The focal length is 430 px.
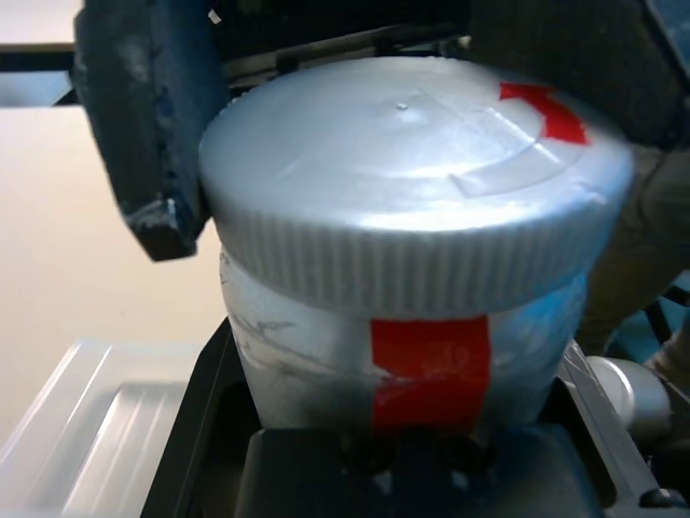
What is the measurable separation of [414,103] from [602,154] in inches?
1.11

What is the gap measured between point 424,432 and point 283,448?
21 millimetres

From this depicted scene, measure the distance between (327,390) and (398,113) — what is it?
4.3 centimetres

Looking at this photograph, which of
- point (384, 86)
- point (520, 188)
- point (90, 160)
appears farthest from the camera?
point (90, 160)

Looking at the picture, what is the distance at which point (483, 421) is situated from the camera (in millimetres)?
66

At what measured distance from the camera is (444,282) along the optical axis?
0.164 feet

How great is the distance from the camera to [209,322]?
334 mm

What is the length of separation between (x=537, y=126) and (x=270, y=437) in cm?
6.0

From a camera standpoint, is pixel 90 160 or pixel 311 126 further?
pixel 90 160

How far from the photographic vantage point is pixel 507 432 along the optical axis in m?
0.063

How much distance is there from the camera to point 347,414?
0.065 metres

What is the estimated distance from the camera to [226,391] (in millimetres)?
84

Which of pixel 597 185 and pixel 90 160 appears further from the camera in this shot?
pixel 90 160

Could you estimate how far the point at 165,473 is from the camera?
70 millimetres

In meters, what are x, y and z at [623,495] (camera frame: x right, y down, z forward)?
(0.043, 0.037, 0.065)

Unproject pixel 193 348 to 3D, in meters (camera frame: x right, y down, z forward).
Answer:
(-0.116, 0.066, 0.310)

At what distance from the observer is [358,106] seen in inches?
2.64

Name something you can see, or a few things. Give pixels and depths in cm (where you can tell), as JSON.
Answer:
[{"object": "bottle", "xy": [410, 355], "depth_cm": 5.8}, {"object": "box", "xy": [96, 421]}]
